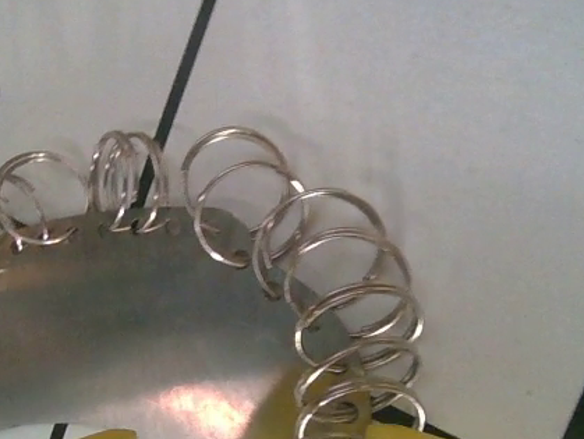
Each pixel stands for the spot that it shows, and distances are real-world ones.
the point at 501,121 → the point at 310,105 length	3.7 cm
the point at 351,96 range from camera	11.4 cm
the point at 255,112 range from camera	12.2 cm
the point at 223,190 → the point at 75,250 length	4.2 cm
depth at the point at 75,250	13.2 cm
